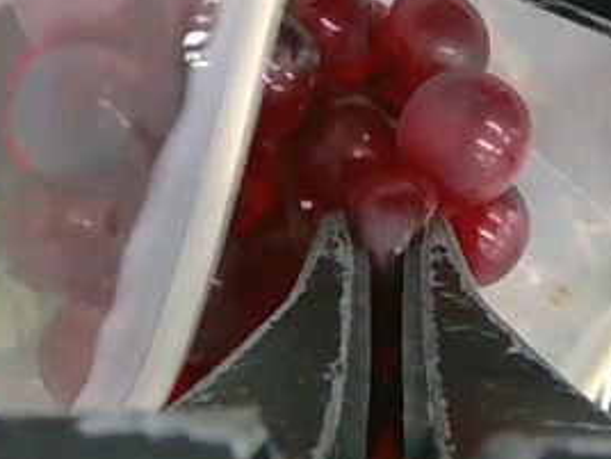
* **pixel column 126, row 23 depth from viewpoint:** 0.14 meters
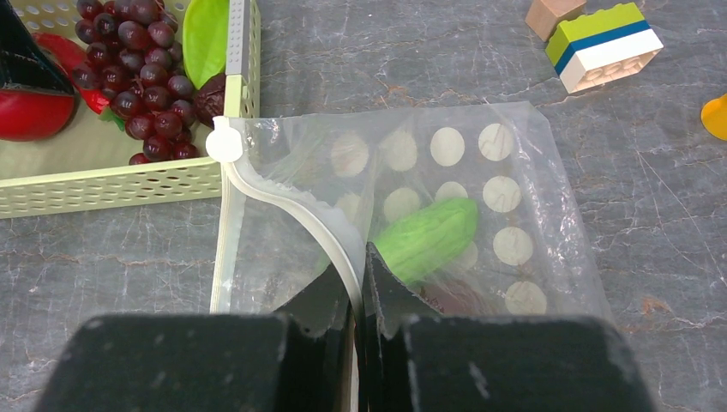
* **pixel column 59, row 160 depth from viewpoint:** 0.34 meters
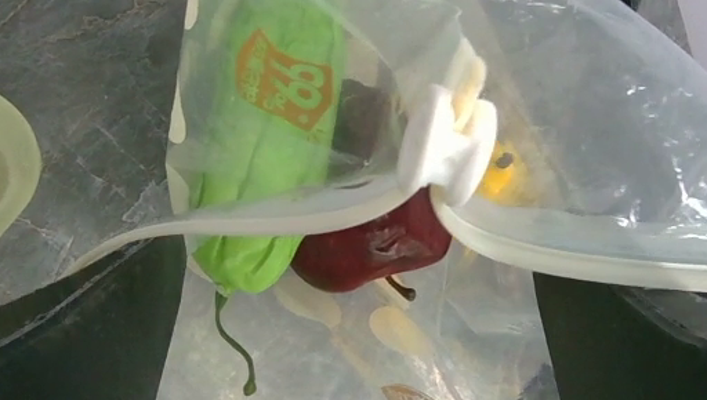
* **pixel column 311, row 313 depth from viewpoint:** 0.30 meters
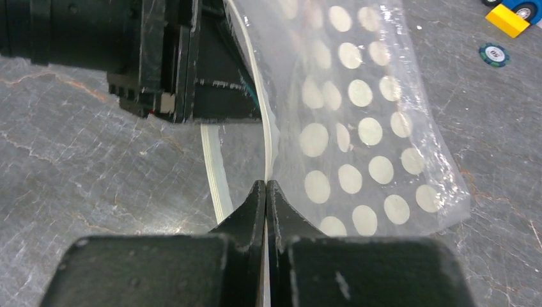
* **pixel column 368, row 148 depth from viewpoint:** 0.30 meters
